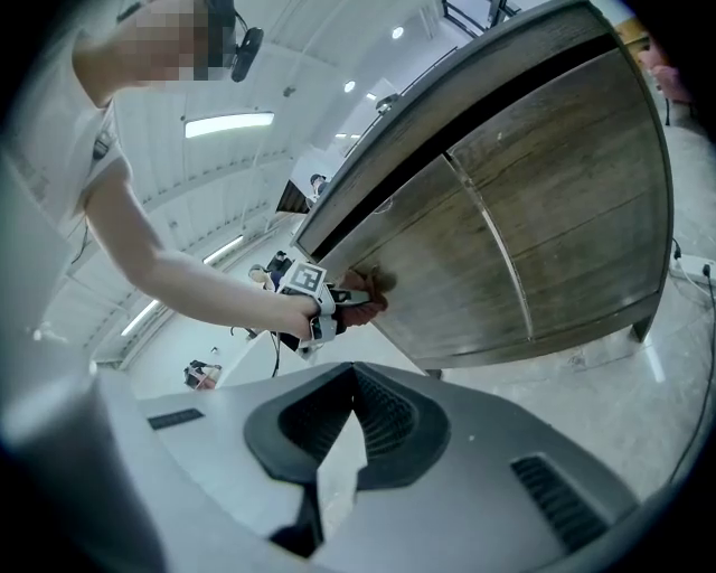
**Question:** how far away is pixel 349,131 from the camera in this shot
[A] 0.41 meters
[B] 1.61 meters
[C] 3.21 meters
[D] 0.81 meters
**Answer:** C

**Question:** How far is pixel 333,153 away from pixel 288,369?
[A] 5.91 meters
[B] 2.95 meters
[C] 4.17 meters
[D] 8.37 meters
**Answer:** C

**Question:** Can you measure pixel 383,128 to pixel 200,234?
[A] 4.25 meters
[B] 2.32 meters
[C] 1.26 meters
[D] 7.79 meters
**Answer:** A

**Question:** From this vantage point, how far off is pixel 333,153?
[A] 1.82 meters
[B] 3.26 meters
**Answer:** B

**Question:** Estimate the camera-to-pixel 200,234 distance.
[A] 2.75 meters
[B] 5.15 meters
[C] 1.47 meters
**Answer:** A

